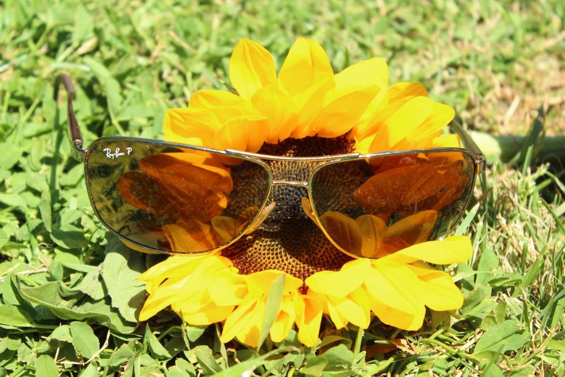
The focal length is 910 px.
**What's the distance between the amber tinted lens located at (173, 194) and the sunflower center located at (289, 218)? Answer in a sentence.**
The distance from the amber tinted lens located at (173, 194) to the sunflower center located at (289, 218) is 4.5cm.

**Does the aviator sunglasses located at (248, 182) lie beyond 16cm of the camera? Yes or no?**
yes

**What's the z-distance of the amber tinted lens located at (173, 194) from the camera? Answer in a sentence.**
The amber tinted lens located at (173, 194) lies at roughly 31.4cm from the camera.

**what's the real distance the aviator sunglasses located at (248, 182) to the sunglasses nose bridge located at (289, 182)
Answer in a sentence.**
The distance from the aviator sunglasses located at (248, 182) to the sunglasses nose bridge located at (289, 182) is 1.5cm.

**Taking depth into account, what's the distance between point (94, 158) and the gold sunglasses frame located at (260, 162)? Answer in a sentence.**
The actual distance between point (94, 158) and the gold sunglasses frame located at (260, 162) is close to 5.8cm.

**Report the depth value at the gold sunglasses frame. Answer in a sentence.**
The gold sunglasses frame has a depth from the camera of 31.1cm.

